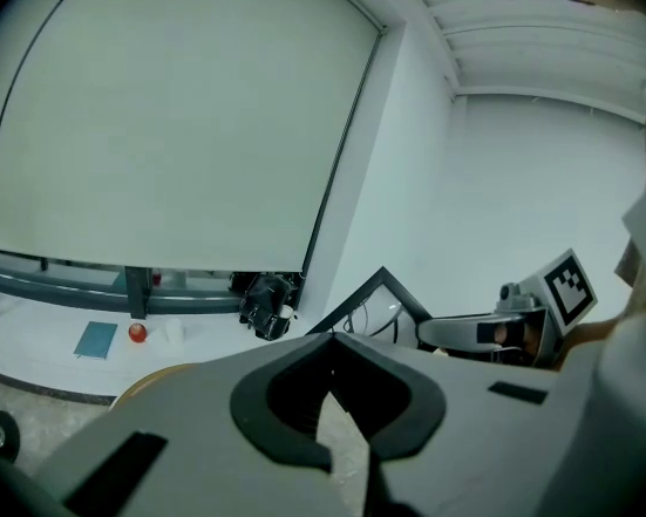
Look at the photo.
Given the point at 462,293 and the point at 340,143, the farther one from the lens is the point at 462,293.
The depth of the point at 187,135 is 509 millimeters.
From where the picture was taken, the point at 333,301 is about 1015 millimeters away.
